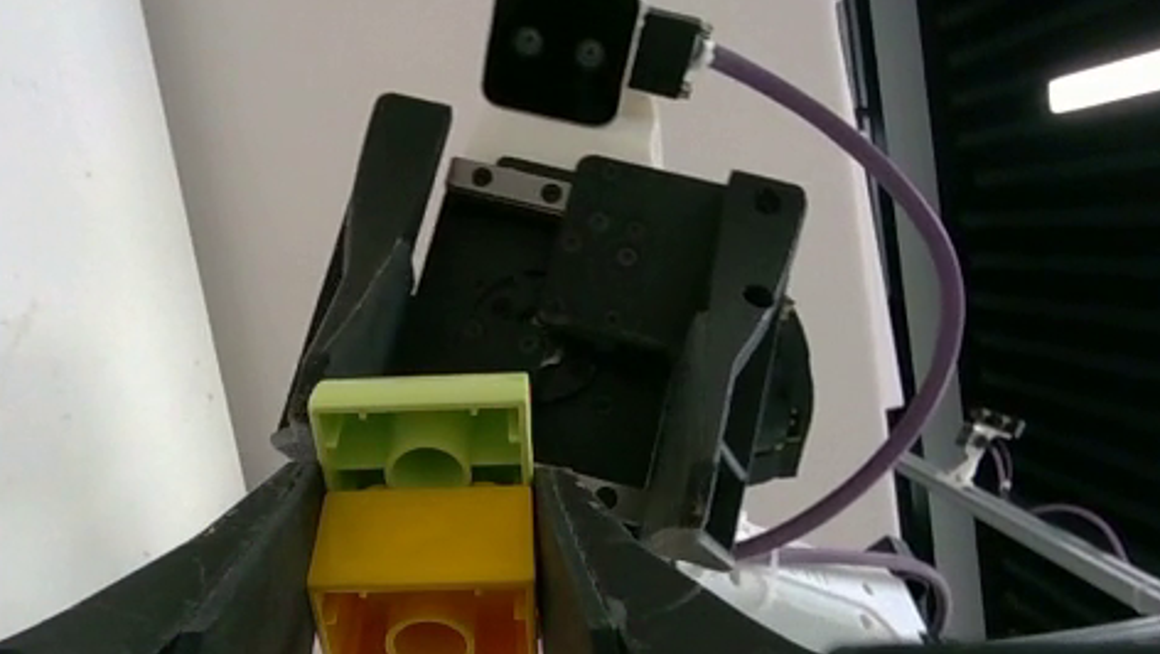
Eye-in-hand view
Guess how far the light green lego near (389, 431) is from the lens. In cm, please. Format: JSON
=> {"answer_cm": 14.8}
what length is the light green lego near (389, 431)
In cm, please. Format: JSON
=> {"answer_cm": 3.2}
